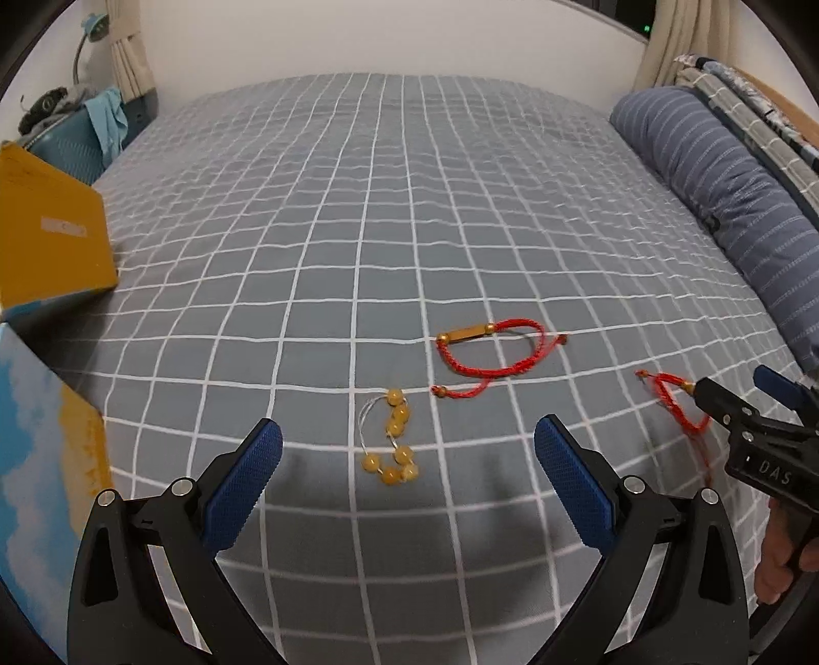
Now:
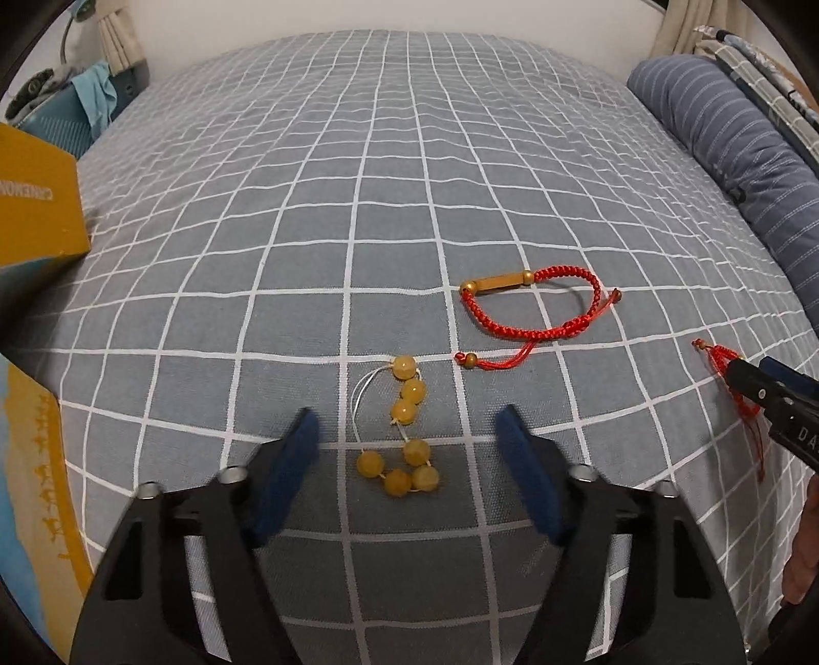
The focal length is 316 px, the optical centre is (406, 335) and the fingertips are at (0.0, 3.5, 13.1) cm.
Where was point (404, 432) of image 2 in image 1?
[395, 441]
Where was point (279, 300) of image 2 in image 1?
[302, 346]
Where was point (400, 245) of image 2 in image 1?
[392, 304]
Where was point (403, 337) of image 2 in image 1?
[394, 375]
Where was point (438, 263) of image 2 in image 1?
[421, 319]
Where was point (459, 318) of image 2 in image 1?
[436, 361]
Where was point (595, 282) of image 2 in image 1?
[543, 330]
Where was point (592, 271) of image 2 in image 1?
[545, 320]
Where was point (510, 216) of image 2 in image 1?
[481, 275]
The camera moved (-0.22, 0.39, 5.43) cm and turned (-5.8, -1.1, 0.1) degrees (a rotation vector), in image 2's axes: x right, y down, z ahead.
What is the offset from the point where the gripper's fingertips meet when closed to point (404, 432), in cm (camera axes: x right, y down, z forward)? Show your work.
Same point in image 1: (395, 441)
Lens distortion: too large to triangulate
Depth by eye ≈ 11.5 cm
Right of the camera = (x - centre x) · depth / focal length = (404 - 406) · 11.5 / 316 = -0.1 cm
Down from the camera = (y - centre y) · depth / focal length = (432 - 335) · 11.5 / 316 = 3.5 cm
From the fingertips = (right, down, depth) - fingertips = (-0.1, 3.5, 11.5) - (0.0, 3.5, 13.1) = (-0.1, 0.0, -1.6) cm
Between the fingers? yes
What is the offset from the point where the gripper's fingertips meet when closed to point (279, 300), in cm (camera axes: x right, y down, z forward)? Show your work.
Same point in image 1: (302, 346)
Lens distortion: too large to triangulate
Depth by eye ≈ 14.5 cm
Right of the camera ≈ -6.2 cm
Down from the camera ≈ -1.7 cm
From the fingertips = (right, down, depth) - fingertips = (-6.2, -1.7, 14.5) - (0.0, 3.5, 13.1) = (-6.2, -5.2, 1.4) cm
Between the fingers? no
